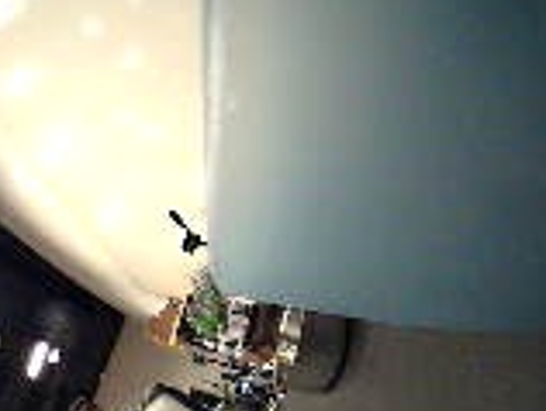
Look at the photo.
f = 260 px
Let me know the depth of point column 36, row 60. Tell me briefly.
I'd estimate 55.2 cm.

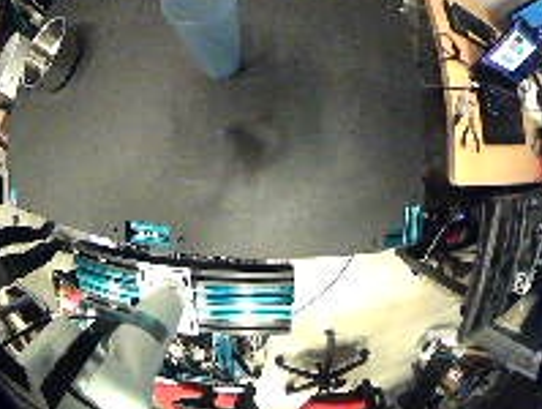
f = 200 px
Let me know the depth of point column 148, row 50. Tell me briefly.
I'd estimate 30.8 cm.

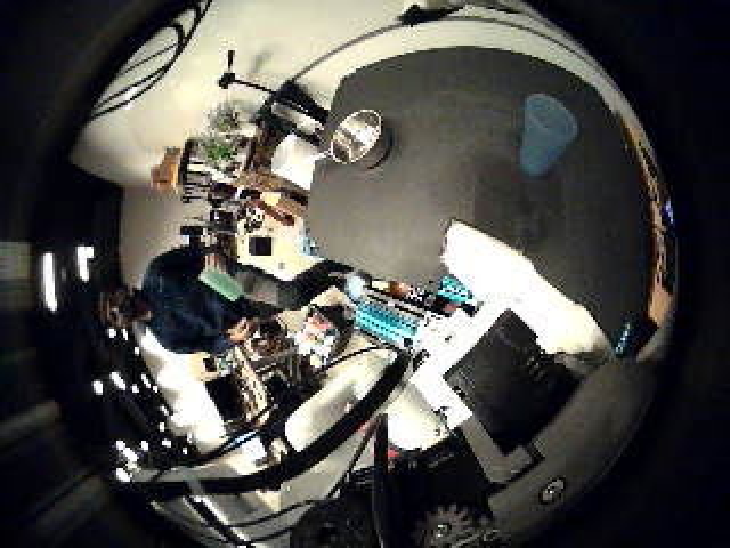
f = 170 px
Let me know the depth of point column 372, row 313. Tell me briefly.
I'd estimate 62.0 cm.

